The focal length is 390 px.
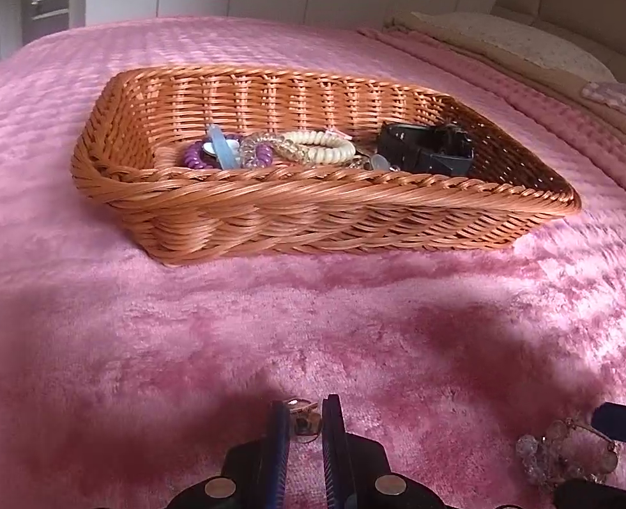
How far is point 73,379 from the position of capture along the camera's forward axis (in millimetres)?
122

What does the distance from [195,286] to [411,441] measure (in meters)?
0.113

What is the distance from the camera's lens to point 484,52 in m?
1.074

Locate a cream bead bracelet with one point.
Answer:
[317, 146]

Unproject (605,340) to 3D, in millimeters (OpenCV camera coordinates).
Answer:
(192, 48, 201)

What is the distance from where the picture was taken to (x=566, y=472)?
4.90 inches

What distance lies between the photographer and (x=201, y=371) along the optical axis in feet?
0.453

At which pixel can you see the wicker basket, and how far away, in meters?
(307, 217), 0.171 meters

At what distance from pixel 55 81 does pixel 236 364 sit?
51.4 centimetres

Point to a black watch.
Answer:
(425, 148)

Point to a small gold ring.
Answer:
[305,426]

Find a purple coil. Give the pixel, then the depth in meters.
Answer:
[196,156], 0.225 meters

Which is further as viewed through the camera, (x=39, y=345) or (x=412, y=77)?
(x=412, y=77)

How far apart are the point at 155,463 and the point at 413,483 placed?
0.082m

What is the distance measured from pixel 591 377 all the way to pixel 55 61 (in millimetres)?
823

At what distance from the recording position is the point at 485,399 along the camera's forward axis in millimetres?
151

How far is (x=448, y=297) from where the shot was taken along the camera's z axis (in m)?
0.199

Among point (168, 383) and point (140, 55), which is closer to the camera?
point (168, 383)

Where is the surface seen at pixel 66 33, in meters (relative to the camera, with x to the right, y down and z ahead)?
(-0.714, -0.693, 0.865)

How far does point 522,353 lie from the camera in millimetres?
177

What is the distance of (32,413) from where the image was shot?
106 mm

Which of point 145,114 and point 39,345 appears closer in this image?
point 39,345
